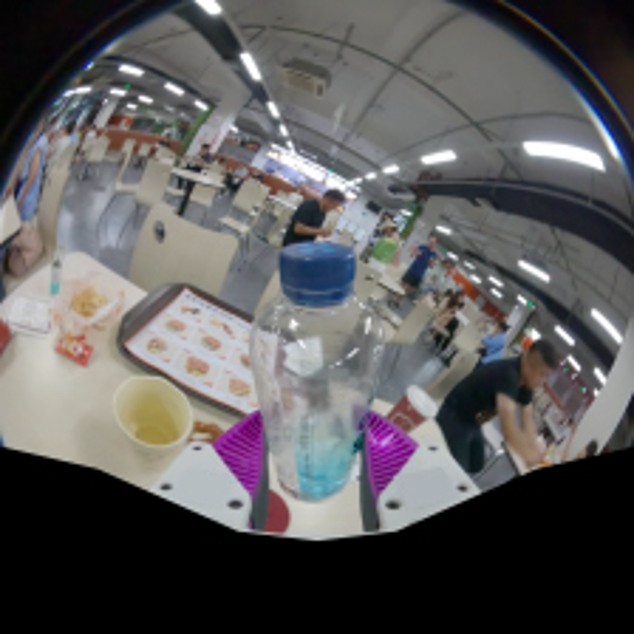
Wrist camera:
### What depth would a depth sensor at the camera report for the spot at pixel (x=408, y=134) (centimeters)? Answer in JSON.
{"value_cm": 365.8}

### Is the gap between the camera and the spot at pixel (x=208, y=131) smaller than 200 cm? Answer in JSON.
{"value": false}

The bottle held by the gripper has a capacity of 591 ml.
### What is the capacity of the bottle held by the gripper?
591 ml

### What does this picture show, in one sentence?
A wide-angle view of a gripper holding a clear blue-capped bottle above a table in a busy canteen-like dining area.

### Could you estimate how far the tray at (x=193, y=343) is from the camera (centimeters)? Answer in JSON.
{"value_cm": 42.0}

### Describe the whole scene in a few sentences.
A gripper with purple ridged fingers holds a clear bottle with a blue cap over a pale table. On the table are a tray with a printed paper liner, a cup of yellowish liquid and some food in a wrapper. Behind it is a large dining hall with pale chairs, several people and rows of ceiling lights.

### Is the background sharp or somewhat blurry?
Somewhat blurry

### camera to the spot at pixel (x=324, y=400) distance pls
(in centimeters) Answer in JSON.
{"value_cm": 8.7}

